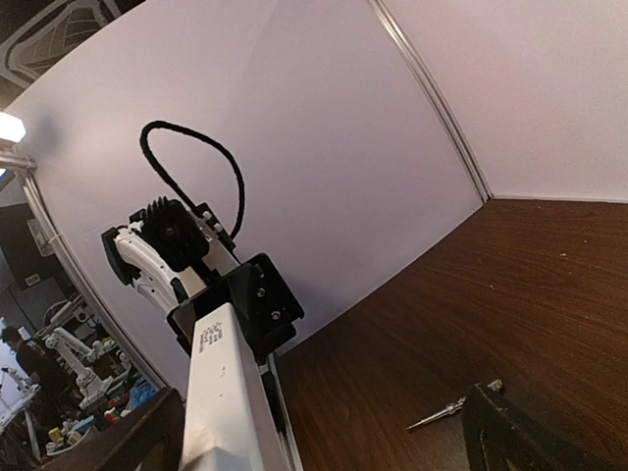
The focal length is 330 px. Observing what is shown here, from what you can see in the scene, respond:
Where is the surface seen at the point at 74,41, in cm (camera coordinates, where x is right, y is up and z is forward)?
(-173.1, 135.5, 163.9)

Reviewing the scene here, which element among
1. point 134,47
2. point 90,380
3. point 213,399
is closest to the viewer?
point 213,399

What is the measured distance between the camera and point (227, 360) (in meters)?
0.134

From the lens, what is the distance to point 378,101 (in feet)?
2.603

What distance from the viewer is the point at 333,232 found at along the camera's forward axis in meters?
0.786

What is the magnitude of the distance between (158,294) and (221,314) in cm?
38.5

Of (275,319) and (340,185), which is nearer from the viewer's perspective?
(275,319)

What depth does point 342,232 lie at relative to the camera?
0.792 metres

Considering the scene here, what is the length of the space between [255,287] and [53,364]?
355.0 cm

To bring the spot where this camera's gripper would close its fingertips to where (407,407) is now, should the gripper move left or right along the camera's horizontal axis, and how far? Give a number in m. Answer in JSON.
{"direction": "right", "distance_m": 0.118}

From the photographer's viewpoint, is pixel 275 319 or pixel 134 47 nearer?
pixel 275 319

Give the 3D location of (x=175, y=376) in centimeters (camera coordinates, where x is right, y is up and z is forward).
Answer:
(-35.6, -35.4, 72.2)

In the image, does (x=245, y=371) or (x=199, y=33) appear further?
(x=199, y=33)

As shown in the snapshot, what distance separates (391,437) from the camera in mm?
365

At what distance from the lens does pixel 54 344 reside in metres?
0.988

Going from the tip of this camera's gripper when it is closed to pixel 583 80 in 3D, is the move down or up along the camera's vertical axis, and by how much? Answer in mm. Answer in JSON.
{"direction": "up", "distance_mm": 329}

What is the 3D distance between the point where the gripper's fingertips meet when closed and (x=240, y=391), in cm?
3.4

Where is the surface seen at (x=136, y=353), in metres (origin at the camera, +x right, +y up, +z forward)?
(-0.440, -0.291, 0.689)

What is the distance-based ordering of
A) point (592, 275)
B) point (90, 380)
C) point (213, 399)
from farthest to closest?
point (90, 380) → point (592, 275) → point (213, 399)

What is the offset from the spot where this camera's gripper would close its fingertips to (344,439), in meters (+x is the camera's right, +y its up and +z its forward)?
(0.035, -0.232, 0.311)

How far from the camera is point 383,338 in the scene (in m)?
0.578

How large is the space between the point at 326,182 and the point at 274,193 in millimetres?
125

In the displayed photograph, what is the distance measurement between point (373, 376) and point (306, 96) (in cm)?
62.1

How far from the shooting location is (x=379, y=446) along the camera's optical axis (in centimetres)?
35.9

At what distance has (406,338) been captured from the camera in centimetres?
53.7

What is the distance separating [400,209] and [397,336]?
1.201ft

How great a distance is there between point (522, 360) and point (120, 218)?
2.635 feet
